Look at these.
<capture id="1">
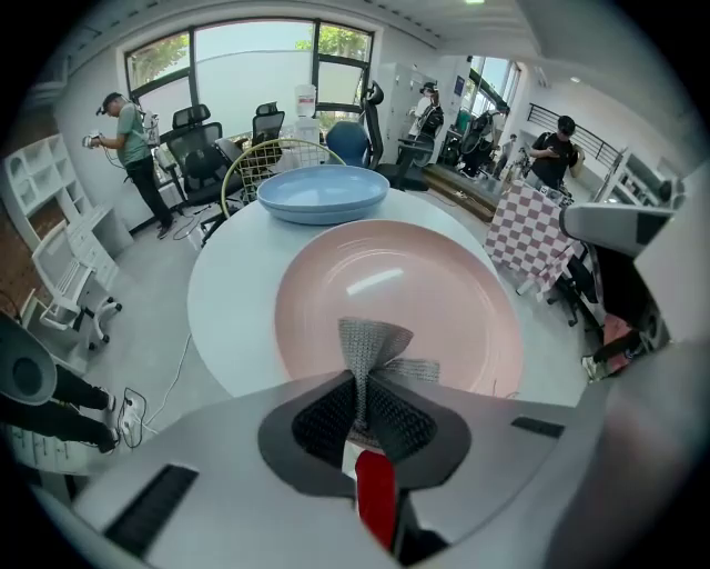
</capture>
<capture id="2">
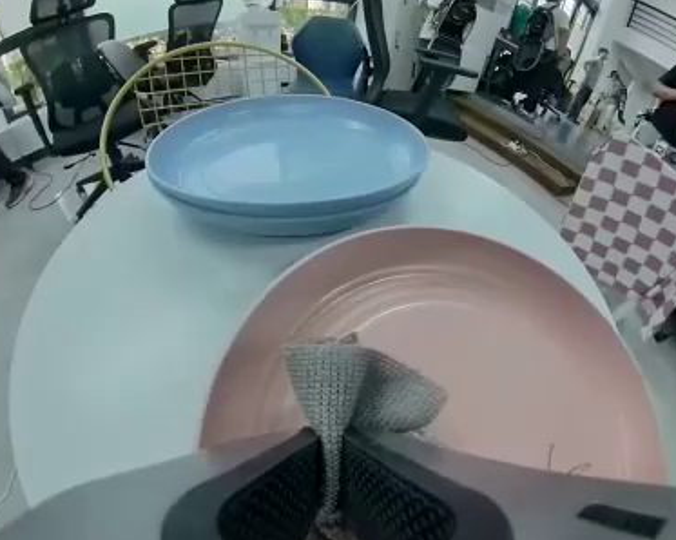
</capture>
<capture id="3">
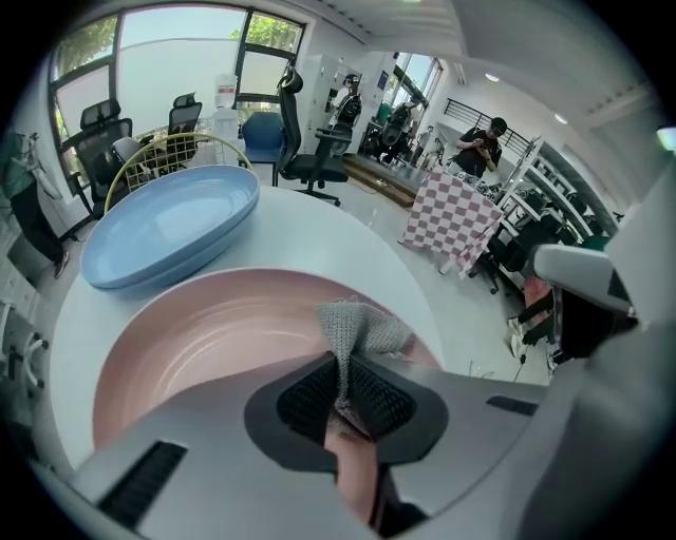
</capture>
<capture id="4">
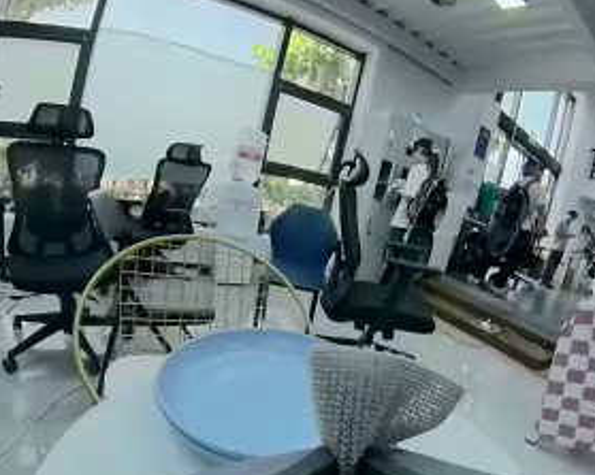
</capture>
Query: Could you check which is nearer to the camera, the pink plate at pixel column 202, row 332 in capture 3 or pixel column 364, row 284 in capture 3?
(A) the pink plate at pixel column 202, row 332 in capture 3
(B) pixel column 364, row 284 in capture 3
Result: A
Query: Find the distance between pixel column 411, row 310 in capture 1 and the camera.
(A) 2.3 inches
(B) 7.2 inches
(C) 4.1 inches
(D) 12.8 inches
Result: B
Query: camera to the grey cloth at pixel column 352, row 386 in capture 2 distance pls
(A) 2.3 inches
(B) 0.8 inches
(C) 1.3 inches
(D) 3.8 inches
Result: D
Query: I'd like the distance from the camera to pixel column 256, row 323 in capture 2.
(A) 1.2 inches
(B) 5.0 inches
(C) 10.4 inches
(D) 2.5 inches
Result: B
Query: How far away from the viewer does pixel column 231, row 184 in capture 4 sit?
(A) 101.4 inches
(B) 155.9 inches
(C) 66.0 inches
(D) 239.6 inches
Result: A
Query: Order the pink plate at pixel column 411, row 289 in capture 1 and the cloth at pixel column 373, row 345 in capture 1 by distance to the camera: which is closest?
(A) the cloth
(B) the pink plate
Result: A
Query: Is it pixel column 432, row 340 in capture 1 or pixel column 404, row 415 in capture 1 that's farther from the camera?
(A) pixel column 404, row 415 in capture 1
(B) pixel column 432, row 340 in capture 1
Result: B
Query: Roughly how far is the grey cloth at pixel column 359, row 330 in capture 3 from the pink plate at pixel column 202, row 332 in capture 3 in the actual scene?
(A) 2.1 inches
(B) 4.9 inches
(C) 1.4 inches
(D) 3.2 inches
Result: B
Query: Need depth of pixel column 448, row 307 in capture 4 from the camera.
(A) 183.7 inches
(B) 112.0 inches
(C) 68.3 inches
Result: B
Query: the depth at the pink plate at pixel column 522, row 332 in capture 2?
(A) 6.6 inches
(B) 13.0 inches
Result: A
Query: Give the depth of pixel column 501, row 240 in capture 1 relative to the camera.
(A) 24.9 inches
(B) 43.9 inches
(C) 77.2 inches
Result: B
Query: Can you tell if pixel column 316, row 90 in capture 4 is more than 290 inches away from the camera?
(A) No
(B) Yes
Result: A
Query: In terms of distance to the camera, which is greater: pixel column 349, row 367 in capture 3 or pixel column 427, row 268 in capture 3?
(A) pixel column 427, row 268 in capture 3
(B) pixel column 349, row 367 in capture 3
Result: A
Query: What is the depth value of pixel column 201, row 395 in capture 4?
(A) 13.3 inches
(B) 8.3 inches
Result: A
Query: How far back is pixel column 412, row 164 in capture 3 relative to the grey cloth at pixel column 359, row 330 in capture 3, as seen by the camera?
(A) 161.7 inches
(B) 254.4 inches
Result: A
